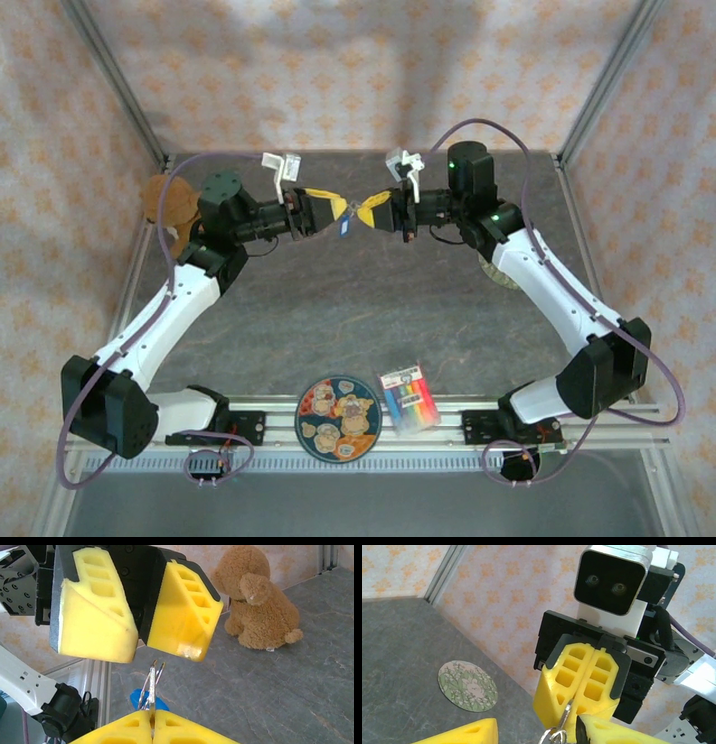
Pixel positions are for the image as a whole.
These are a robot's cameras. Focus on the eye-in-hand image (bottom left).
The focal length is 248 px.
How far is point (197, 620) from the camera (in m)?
0.117
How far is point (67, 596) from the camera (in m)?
0.097
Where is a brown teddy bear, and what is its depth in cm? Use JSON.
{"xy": [257, 604], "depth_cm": 43.9}
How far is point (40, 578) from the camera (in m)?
0.147
